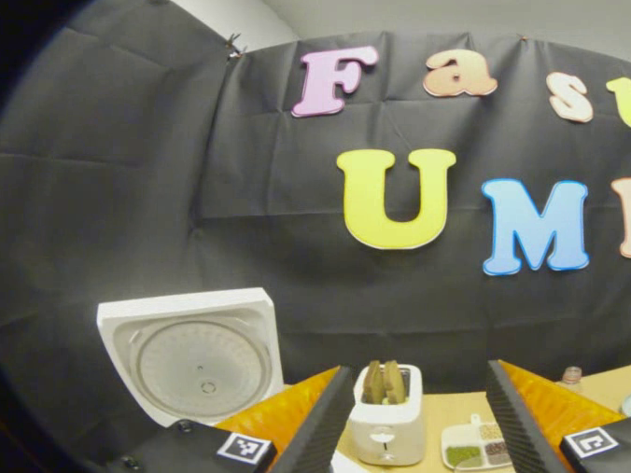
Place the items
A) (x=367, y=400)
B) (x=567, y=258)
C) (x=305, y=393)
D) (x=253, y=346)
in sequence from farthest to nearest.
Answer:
(x=567, y=258)
(x=367, y=400)
(x=253, y=346)
(x=305, y=393)

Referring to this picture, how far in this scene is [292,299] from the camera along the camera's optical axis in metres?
0.913

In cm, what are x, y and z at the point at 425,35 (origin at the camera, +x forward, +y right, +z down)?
(81.4, 32.1, -85.5)

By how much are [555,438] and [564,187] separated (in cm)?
93.0

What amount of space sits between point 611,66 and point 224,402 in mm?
1641

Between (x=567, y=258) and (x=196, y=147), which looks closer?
(x=567, y=258)

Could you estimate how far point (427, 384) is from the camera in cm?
78.3

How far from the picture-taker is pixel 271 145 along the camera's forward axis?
974mm

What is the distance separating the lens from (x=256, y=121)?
100.1 centimetres

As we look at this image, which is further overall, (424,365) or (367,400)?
(424,365)

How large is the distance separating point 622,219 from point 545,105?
20.14 inches

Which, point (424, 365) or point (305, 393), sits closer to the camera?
point (305, 393)

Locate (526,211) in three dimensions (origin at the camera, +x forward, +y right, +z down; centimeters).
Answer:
(70.0, 60.3, -9.0)

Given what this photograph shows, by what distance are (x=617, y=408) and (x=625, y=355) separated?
415mm

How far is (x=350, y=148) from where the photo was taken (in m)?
0.890

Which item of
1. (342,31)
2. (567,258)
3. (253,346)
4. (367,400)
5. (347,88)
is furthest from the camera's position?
(342,31)

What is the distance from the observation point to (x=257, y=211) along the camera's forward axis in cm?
96.5

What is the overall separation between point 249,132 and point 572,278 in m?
1.215

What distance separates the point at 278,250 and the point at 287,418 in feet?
2.761

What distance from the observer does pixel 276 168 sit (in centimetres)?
96.0

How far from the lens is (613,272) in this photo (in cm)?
56.7

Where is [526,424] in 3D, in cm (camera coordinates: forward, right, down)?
(6.3, 6.5, 7.6)

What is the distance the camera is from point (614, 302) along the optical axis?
55.6 centimetres
